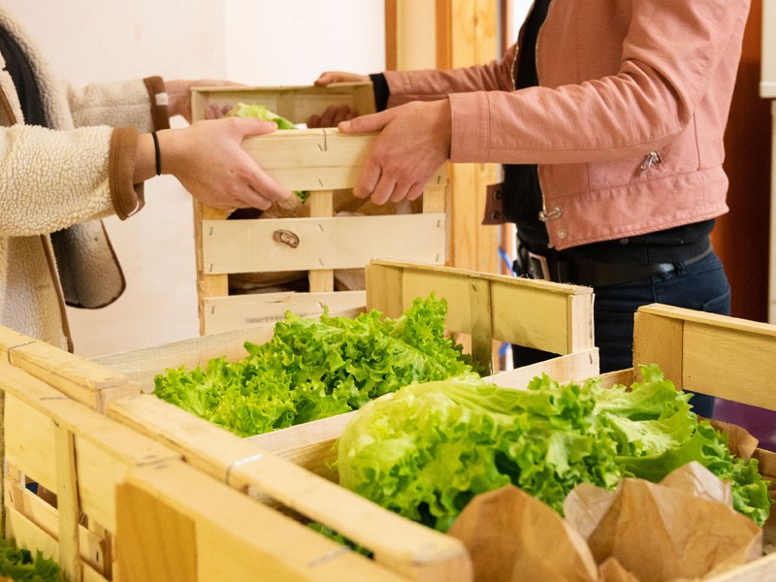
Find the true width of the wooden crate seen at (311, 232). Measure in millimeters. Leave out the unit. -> 357
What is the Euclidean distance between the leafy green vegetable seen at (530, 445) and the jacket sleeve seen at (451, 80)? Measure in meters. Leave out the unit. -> 1.170
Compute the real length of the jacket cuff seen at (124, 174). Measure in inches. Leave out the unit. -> 4.2
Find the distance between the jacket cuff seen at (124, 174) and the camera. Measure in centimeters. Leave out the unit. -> 172.1
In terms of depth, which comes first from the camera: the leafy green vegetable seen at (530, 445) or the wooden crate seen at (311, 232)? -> leafy green vegetable
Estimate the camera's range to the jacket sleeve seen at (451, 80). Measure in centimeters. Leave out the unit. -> 219.6
